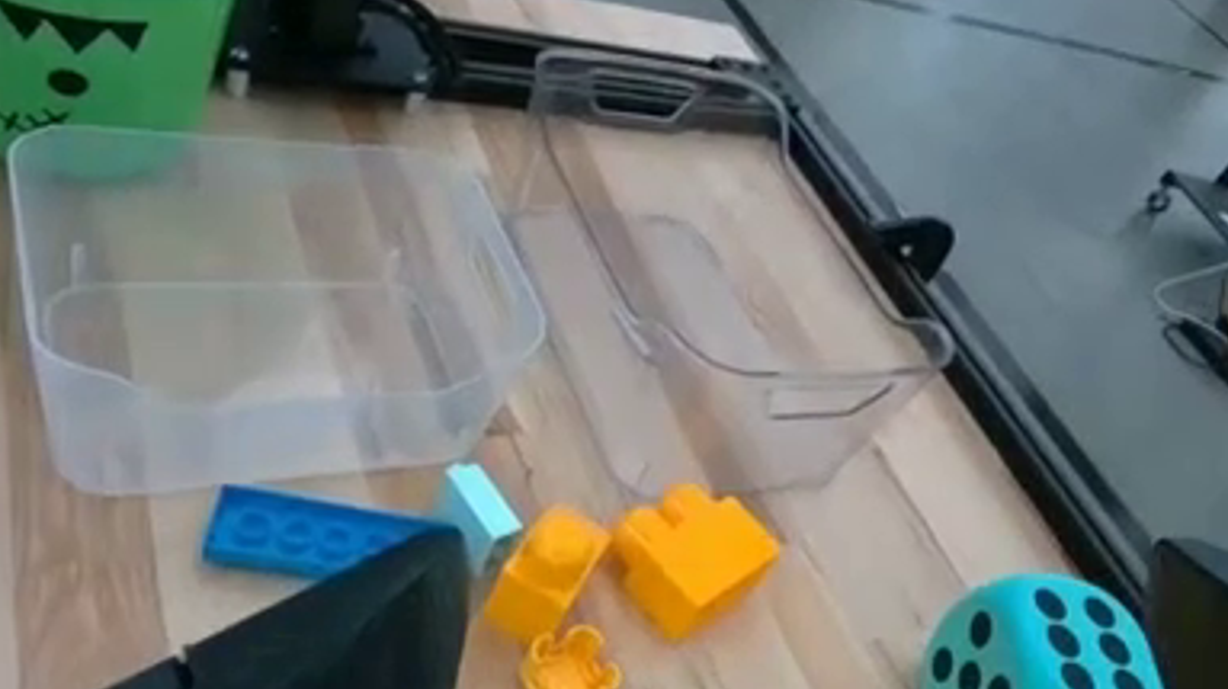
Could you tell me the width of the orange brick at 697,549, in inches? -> Looks like 2.6 inches.
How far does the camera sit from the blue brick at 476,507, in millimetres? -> Approximately 448 millimetres.
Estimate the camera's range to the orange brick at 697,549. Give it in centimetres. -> 48.2 centimetres or so.
